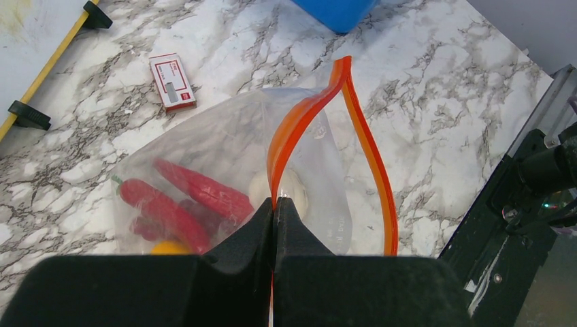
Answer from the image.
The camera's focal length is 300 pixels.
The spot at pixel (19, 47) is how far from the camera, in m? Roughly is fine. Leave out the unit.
0.30
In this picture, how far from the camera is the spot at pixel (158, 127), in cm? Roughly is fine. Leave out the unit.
35
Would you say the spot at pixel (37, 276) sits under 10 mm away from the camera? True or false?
false
